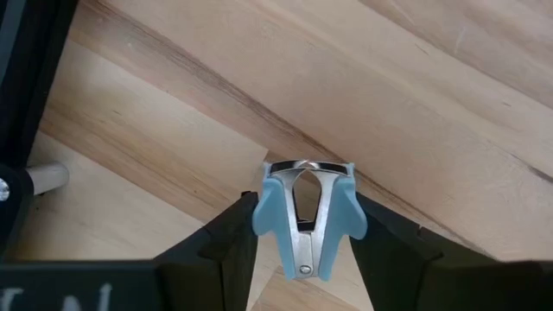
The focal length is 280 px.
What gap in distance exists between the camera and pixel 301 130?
0.12 m

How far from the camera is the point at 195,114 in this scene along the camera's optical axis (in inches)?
4.68

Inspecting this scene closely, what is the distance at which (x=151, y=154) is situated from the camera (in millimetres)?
124

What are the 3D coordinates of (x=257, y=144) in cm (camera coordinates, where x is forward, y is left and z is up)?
(11.9, 0.9, 0.6)

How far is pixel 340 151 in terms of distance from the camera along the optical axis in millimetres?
117

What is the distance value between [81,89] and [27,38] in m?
0.02

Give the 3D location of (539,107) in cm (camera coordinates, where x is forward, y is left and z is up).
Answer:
(10.6, -10.0, 2.0)

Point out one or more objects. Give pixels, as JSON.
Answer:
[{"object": "blue staple remover", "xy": [308, 212]}]

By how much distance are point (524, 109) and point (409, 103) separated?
0.04 metres

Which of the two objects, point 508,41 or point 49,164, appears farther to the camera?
point 49,164

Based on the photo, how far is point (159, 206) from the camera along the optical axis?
0.426ft

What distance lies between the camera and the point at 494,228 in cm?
11.8

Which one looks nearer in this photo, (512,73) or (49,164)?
(512,73)

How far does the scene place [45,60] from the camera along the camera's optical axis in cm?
11.5

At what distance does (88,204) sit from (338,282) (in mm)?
125

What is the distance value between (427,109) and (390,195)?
38 mm

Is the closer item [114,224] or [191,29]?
[191,29]

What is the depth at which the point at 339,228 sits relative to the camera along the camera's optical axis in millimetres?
96
